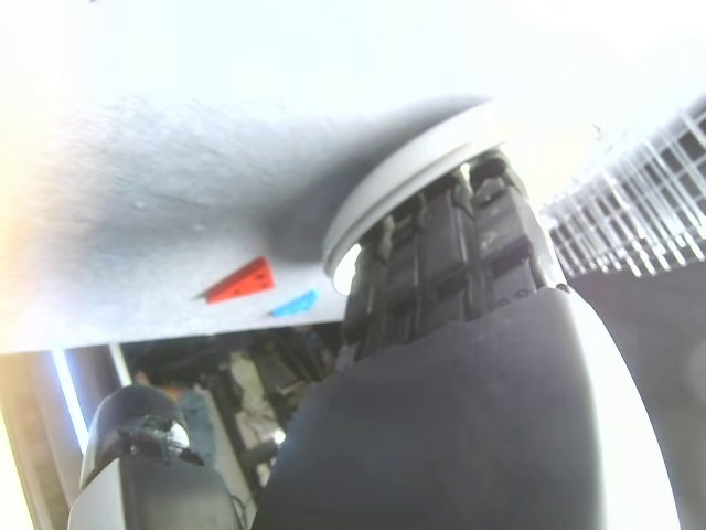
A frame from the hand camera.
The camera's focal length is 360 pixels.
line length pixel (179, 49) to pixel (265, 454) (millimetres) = 2018
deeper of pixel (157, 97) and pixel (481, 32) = pixel (481, 32)
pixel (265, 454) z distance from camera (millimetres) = 1813
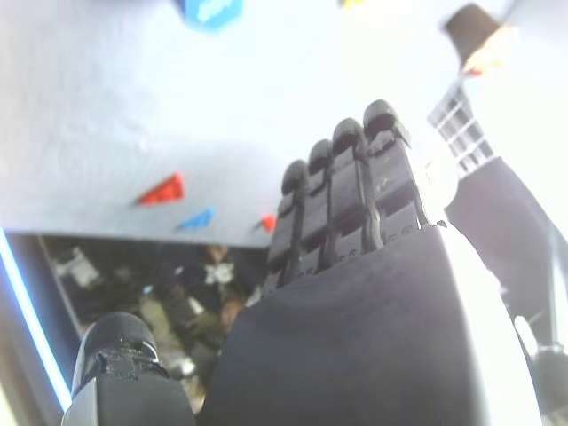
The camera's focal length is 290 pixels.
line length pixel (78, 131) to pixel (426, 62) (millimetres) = 415
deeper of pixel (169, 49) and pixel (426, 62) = pixel (426, 62)
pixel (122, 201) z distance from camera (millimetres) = 299
